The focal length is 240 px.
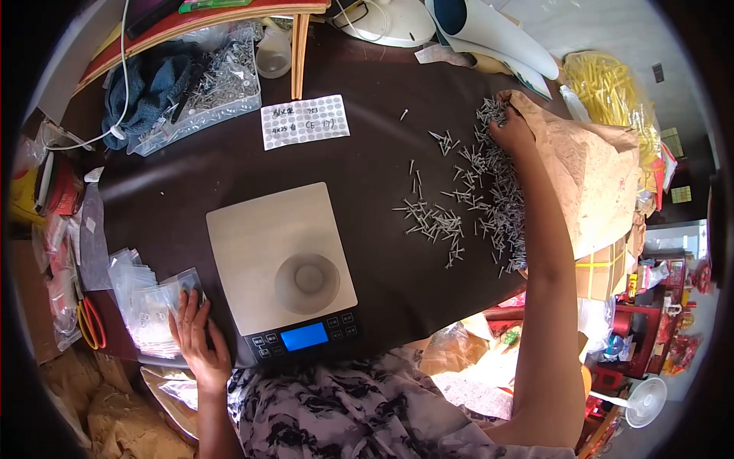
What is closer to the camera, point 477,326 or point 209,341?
point 209,341

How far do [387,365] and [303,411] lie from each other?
199mm

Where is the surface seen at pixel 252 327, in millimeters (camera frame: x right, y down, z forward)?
(-141, 123, 246)

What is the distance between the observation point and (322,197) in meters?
0.279

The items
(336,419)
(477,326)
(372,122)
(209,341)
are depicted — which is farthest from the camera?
(477,326)

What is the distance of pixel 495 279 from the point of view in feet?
1.266

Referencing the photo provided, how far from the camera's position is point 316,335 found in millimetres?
284

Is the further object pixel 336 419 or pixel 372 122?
pixel 372 122

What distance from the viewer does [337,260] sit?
276mm

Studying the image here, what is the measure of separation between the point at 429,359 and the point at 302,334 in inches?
15.96

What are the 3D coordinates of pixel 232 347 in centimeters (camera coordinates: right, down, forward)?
(-19.3, 17.0, 26.4)

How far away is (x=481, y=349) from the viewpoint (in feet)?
1.783

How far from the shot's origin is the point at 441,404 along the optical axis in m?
0.194

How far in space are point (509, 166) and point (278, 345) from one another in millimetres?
494

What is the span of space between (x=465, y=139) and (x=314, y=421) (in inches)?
19.50

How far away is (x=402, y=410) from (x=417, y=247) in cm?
23.2

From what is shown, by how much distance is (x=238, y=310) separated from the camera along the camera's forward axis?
0.241m

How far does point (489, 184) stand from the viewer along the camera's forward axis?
1.298 ft

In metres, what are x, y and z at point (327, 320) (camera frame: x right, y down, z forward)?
(-0.052, 0.120, 0.287)

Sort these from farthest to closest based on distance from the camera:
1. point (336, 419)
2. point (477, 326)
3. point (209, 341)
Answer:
point (477, 326) → point (209, 341) → point (336, 419)

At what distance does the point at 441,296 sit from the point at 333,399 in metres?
0.229

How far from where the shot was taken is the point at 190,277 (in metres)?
0.255

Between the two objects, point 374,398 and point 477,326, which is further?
point 477,326
